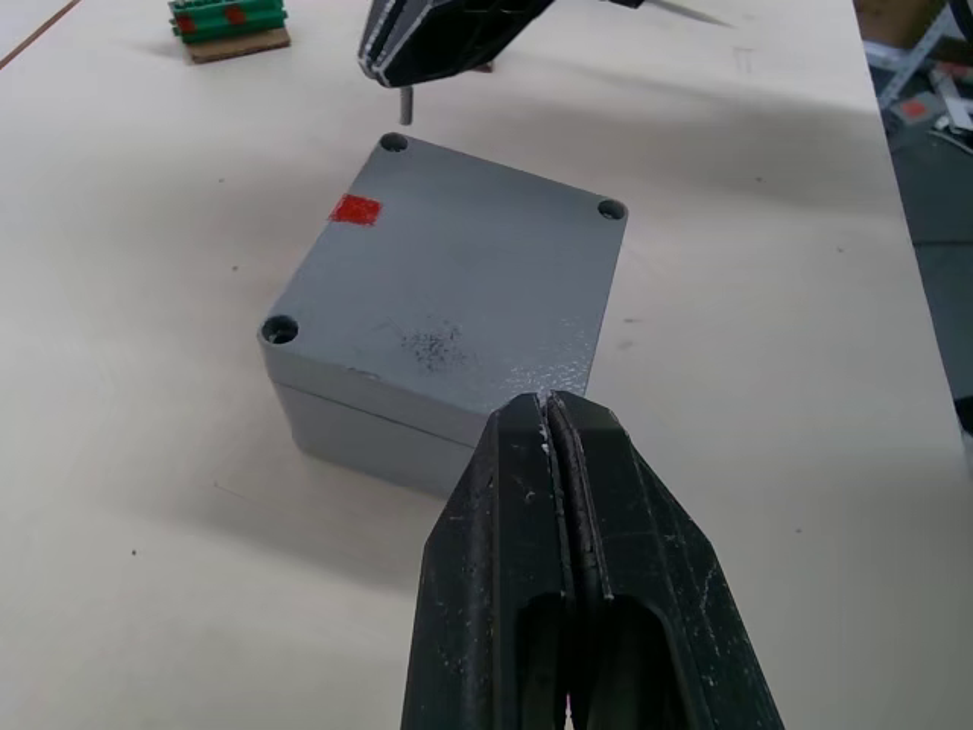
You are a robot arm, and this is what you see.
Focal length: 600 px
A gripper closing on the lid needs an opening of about 0.066 m.
